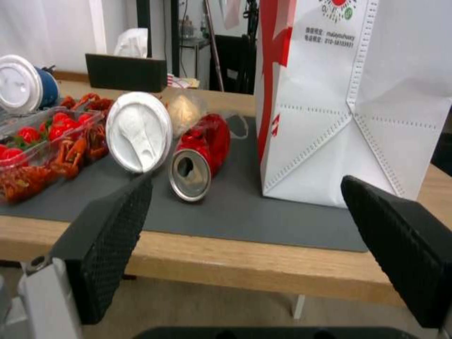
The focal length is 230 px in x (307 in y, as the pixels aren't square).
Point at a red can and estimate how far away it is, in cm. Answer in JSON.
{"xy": [201, 151], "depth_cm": 27.7}
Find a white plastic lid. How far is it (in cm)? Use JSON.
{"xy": [139, 123], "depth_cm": 31.0}
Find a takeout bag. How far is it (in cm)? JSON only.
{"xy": [353, 88], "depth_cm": 26.6}
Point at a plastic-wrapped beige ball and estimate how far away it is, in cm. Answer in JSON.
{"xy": [184, 112], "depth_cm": 45.2}
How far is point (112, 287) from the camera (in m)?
0.084
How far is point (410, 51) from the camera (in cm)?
24.4
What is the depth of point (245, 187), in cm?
33.3
